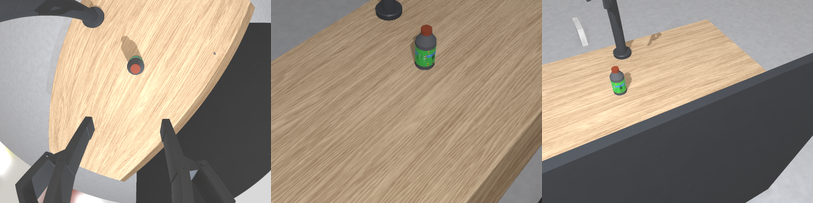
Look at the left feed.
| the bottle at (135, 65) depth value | 35 cm |
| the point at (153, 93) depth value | 53 cm |
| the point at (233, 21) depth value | 34 cm |
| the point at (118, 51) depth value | 45 cm |
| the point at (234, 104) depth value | 47 cm |
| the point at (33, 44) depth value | 105 cm |
